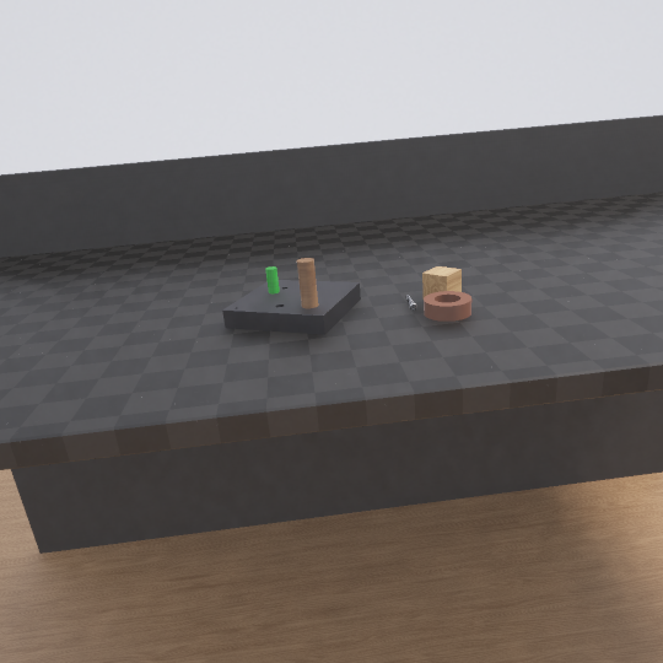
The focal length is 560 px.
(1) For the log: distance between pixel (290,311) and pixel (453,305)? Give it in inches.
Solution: Around 8 inches
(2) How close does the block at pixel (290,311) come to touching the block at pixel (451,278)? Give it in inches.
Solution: Around 3 inches
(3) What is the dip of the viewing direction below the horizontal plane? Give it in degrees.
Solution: Around 21 deg
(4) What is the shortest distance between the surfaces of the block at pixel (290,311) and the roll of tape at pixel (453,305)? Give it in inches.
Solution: Around 4 inches
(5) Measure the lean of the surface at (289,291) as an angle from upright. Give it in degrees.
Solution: Around 90 deg
